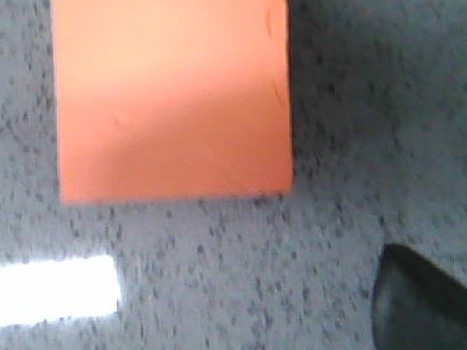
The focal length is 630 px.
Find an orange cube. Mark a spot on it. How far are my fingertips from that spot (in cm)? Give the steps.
Where the fingertips would meet: at (178, 298), depth ≈ 11.7 cm
Orange cube: at (174, 110), depth ≈ 16.3 cm
Ahead = object depth - fingertip depth = 16.3 - 11.7 = 4.6 cm
Right of the fingertips ≈ -0.1 cm
Down from the fingertips ≈ -3.6 cm
Total distance = √(ahead² + right² + down²) = √(4.6² + (-0.1)² + (-3.6)²) = 5.8 cm
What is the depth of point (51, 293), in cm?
22.2
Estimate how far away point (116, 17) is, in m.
0.164
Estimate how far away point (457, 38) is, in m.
0.227
